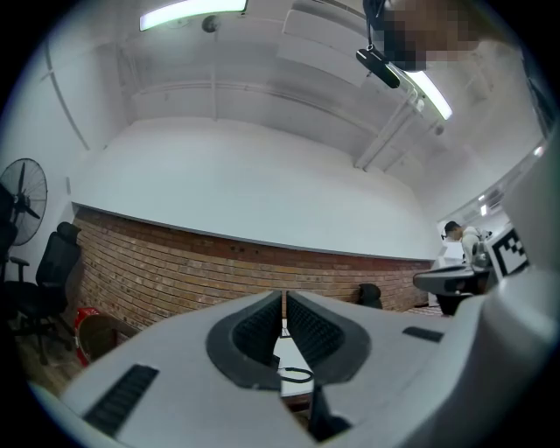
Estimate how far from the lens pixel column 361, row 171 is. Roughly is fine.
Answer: 172 centimetres
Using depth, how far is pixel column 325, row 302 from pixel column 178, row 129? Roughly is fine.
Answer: 220 centimetres
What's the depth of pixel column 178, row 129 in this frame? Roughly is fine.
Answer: 123 centimetres
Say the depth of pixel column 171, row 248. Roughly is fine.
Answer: 85 centimetres
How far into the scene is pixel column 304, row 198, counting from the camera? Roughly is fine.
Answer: 119 centimetres
